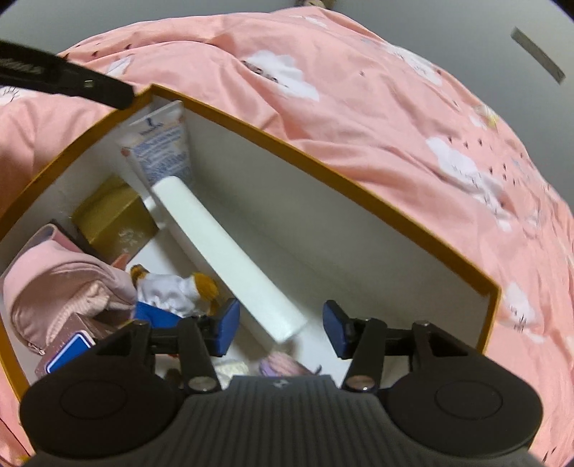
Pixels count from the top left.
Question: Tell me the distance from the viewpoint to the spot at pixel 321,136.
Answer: about 13 in

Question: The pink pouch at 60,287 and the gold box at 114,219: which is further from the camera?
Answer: the gold box

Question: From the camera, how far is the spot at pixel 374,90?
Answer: about 14 in

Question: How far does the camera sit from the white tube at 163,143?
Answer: about 8 in

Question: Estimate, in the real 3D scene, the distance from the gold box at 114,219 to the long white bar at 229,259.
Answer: about 4 in

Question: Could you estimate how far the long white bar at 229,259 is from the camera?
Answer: about 7 in

